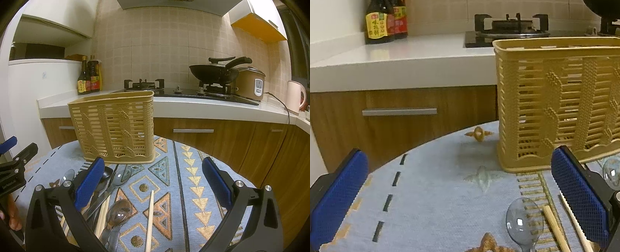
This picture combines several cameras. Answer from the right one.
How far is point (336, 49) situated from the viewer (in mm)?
506

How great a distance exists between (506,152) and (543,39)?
147mm

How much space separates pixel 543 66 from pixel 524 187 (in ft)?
0.437

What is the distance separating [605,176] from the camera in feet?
0.770

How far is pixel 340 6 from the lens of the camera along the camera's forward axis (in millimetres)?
509

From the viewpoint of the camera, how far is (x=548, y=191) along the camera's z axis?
23.4cm

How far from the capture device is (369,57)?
41.6 cm

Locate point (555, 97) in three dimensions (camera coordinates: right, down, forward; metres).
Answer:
(0.093, -0.028, 0.222)

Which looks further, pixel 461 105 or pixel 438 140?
pixel 461 105

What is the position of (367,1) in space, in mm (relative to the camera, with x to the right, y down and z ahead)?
(-357, -436, 677)

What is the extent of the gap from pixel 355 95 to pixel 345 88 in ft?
0.075

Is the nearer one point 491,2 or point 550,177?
point 550,177

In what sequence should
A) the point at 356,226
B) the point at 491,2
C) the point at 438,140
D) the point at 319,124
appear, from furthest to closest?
1. the point at 491,2
2. the point at 319,124
3. the point at 438,140
4. the point at 356,226

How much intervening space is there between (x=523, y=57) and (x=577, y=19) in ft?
2.876

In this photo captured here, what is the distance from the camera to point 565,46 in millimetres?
262

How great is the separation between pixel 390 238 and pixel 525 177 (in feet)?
0.534

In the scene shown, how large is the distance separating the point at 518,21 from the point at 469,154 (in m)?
0.440

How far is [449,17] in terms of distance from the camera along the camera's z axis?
0.851m

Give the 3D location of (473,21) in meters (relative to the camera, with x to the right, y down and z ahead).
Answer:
(0.036, -0.421, 0.860)

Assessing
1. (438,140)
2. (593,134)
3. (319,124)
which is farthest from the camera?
(319,124)

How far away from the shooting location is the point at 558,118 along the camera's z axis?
23.4 cm

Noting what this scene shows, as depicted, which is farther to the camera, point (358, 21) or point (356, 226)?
point (358, 21)

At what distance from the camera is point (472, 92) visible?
38.1cm
